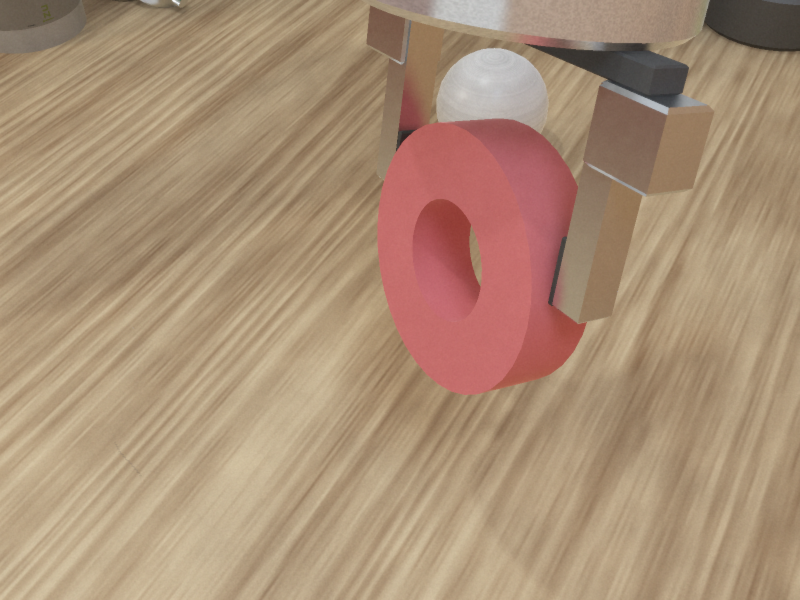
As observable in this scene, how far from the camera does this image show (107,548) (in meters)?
0.316

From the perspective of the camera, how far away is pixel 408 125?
0.259m

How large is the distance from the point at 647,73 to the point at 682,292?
23.8cm

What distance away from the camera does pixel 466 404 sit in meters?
0.358

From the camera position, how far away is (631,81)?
7.13 inches

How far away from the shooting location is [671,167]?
180 millimetres

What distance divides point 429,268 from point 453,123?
44 mm

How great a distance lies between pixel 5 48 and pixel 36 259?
0.655 ft

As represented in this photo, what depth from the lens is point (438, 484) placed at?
332 millimetres

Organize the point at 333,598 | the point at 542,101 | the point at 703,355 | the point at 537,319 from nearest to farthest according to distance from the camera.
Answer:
the point at 537,319
the point at 333,598
the point at 703,355
the point at 542,101

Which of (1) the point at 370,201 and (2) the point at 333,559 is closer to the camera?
(2) the point at 333,559

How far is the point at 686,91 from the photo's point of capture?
51.4cm

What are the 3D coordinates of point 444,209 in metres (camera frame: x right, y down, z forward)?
(0.012, -0.024, 0.250)

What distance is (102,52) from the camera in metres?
0.557

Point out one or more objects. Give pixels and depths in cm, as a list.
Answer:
- ball (493, 89): 43.0 cm

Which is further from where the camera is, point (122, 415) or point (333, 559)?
point (122, 415)

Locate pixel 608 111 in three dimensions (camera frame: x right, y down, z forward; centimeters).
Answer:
(4.2, -3.8, 18.5)

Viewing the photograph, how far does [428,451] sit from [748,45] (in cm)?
34.8
